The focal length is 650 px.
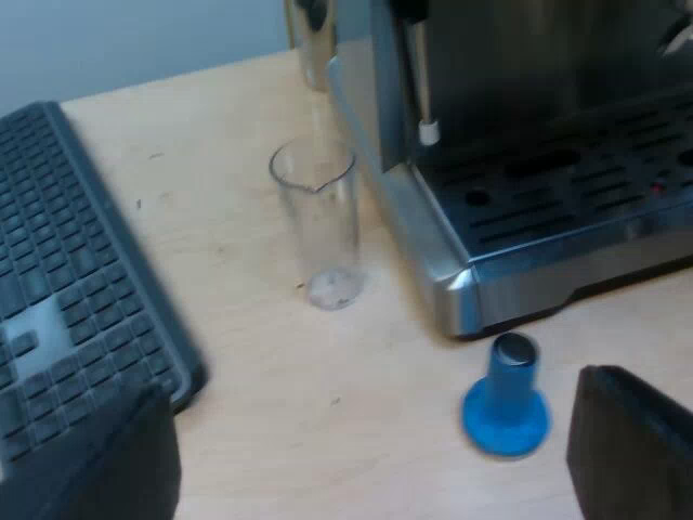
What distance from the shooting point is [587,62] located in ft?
1.547

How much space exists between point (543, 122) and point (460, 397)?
0.223 m

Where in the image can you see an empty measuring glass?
(318, 224)

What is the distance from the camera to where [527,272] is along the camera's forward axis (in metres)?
0.404

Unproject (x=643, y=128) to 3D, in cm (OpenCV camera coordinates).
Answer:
(21.0, -10.8, 48.2)

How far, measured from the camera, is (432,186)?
45.9 cm

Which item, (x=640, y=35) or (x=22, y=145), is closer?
(x=640, y=35)

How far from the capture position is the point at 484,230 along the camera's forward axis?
1.387ft

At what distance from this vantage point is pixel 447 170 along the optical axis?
470mm

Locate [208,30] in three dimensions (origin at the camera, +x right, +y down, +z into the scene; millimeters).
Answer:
(-191, -320, 861)

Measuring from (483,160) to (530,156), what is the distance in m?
0.033

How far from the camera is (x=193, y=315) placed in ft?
1.553

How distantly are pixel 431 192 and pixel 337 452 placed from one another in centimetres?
18.7

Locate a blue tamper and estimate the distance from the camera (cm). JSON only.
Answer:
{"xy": [506, 397], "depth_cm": 35.1}

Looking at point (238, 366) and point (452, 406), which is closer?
point (452, 406)

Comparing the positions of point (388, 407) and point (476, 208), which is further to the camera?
point (476, 208)

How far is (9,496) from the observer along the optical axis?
0.264ft

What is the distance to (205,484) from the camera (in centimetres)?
38.1

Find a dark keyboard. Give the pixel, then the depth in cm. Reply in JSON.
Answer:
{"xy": [76, 282], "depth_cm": 48.7}

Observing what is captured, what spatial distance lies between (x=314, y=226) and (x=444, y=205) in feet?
0.316

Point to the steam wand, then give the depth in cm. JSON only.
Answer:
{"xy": [425, 87], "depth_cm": 43.0}
